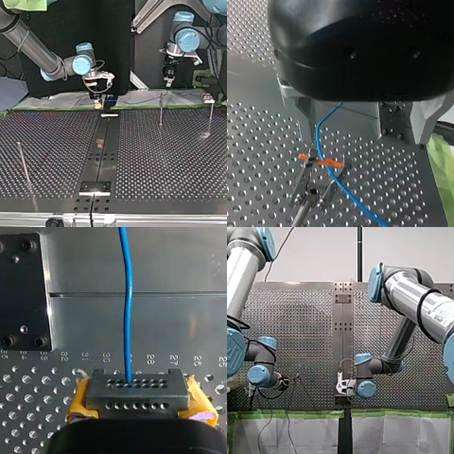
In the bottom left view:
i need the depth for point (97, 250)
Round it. 23 cm
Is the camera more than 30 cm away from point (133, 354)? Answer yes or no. no
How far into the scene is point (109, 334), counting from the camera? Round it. 25 cm
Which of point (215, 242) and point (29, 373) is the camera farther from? point (29, 373)
